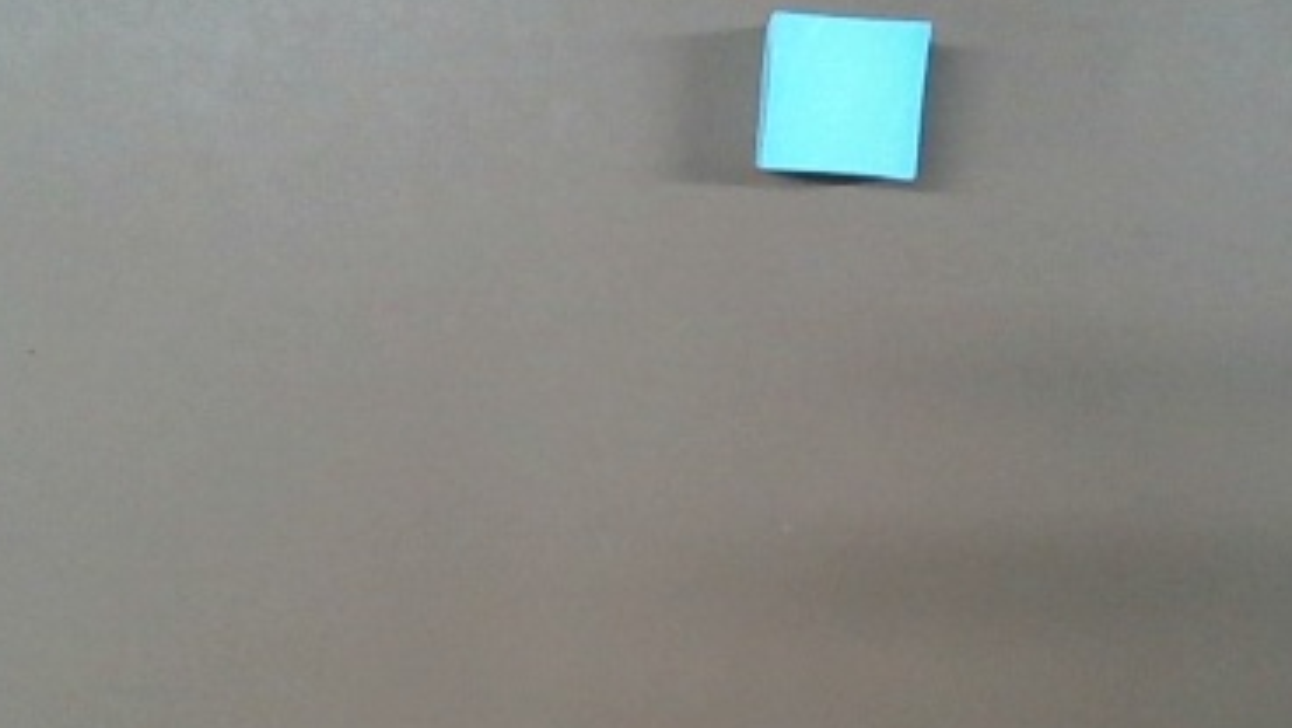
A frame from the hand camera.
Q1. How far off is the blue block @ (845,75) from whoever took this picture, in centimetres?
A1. 52.5 cm

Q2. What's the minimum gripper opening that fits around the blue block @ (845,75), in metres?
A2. 0.061 m

